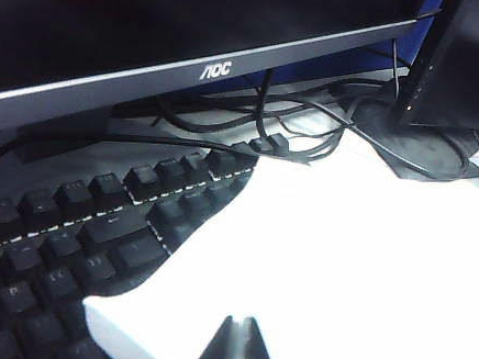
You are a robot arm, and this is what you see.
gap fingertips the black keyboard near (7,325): 17.7 centimetres
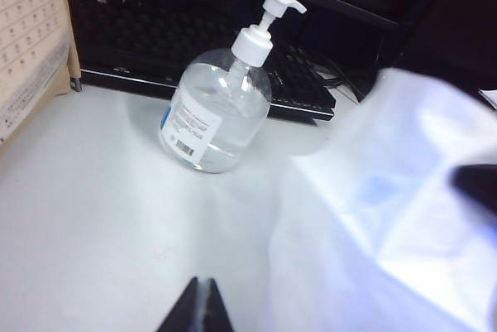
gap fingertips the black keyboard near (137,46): 34.1 centimetres
